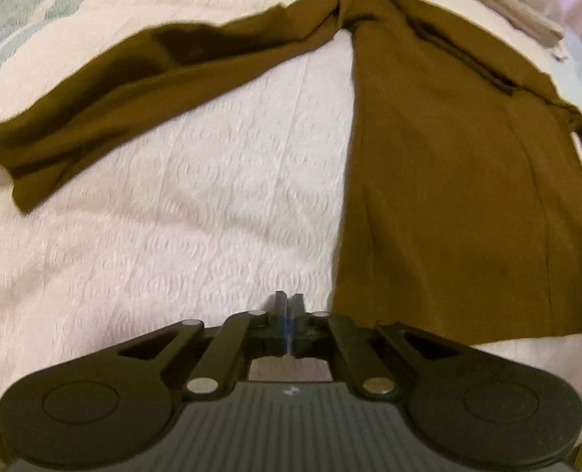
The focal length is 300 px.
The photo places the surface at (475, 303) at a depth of 0.193 m.
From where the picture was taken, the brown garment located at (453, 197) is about 0.216 m away.
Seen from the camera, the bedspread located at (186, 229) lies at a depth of 0.182 m.
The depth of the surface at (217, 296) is 0.174 m.
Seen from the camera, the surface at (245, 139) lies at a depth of 0.207 m.
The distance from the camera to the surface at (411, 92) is 0.244 m.
